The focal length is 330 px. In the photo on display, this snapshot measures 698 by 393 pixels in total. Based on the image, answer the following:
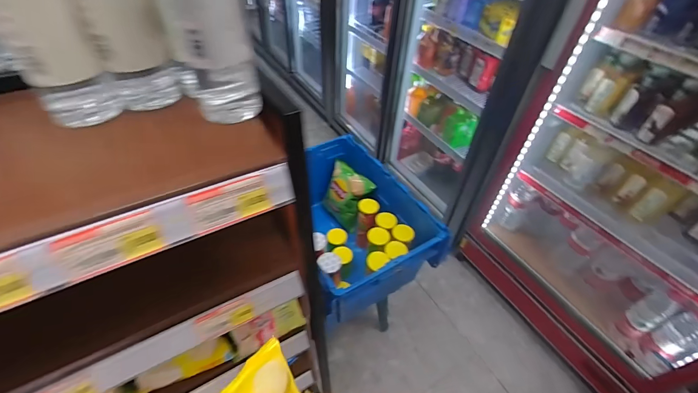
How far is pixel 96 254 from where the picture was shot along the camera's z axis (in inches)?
10.48

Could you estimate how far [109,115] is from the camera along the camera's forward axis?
1.228 feet

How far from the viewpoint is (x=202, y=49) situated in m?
0.310

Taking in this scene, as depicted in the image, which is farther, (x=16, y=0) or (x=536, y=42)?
(x=536, y=42)

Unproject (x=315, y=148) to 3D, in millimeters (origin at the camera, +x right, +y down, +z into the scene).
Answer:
(-131, -188, 1299)

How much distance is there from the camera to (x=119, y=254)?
0.899ft

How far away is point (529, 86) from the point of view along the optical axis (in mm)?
1150

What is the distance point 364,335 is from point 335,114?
4.863ft

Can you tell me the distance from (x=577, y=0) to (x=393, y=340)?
138.5 centimetres

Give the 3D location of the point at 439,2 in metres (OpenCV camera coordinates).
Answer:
(0.407, -0.868, 1.498)

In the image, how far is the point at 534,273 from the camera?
4.730 ft

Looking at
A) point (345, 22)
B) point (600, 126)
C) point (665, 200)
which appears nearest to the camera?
point (665, 200)

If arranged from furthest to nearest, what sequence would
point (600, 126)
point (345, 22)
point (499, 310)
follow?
point (345, 22) > point (499, 310) > point (600, 126)

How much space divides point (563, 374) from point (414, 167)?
1.234 metres

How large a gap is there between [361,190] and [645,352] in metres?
1.100

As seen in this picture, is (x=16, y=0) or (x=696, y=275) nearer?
(x=16, y=0)

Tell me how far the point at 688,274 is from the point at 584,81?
2.307 ft

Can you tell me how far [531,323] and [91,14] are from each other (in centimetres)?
173.3

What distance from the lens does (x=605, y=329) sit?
1240 mm

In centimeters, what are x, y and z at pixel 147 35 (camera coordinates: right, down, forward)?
(-20.9, -16.7, 34.6)

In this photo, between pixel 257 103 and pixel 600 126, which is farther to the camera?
pixel 600 126

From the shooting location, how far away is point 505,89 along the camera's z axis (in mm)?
1193

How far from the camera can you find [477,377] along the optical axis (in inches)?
52.27
